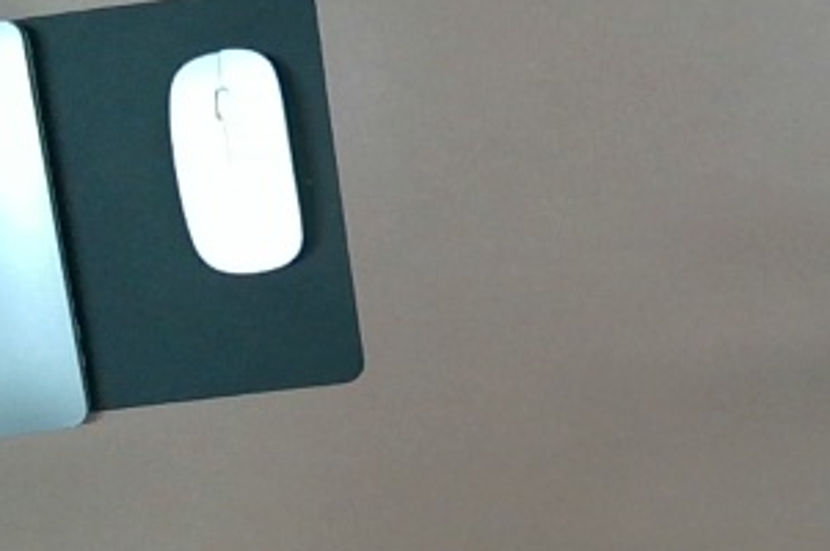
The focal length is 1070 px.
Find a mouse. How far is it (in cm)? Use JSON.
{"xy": [241, 161], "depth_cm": 54.1}
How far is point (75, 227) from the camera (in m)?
0.554
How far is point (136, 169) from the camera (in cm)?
55.1
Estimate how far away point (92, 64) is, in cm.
54.4
